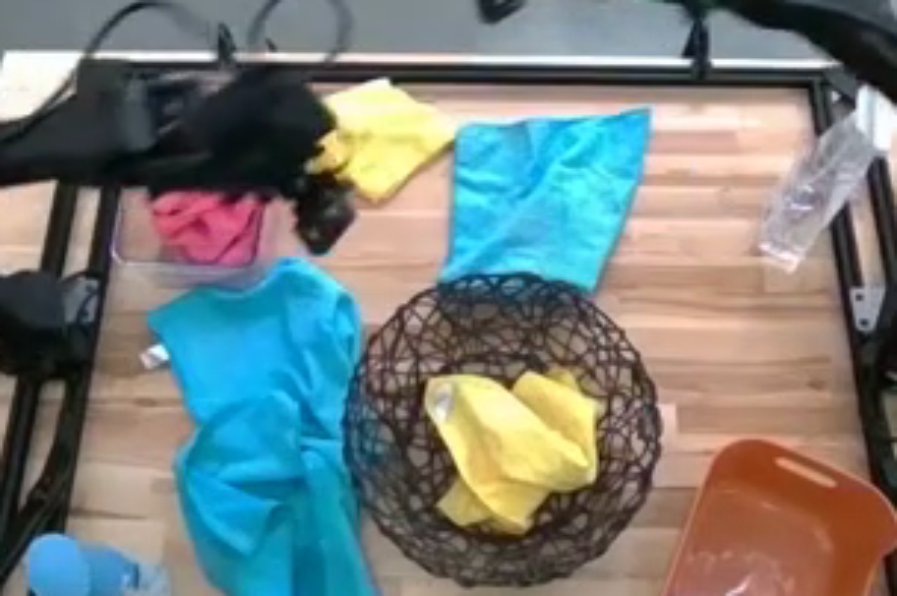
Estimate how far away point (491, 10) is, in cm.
70.6
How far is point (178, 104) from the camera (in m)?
0.72
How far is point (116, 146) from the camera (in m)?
0.68
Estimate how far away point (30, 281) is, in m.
0.90
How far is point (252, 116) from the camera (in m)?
0.70
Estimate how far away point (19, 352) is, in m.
0.91
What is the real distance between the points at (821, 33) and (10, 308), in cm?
74.0
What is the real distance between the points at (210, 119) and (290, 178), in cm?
13.4
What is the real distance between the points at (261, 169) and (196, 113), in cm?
9.0
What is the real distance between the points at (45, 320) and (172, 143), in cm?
28.5
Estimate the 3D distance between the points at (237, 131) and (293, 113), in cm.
4.4
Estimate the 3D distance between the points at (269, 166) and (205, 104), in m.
0.10
